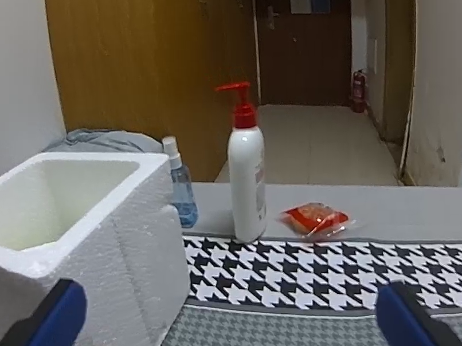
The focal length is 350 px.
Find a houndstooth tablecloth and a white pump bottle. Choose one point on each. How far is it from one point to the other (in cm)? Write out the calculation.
Houndstooth tablecloth: pixel (287, 279), depth ≈ 38.4 cm
White pump bottle: pixel (247, 182), depth ≈ 41.5 cm
Difference across the image ≈ 11.9 cm
Depth difference = 41.5 - 38.4 = 3.1 cm
Total distance = √(difference across the image² + depth difference²) = √(11.9² + 3.1²) = 12.3 cm
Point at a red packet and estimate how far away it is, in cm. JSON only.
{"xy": [316, 219], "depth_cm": 44.9}
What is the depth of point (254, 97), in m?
3.681
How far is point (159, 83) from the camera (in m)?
1.461
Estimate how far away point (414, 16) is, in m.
1.670
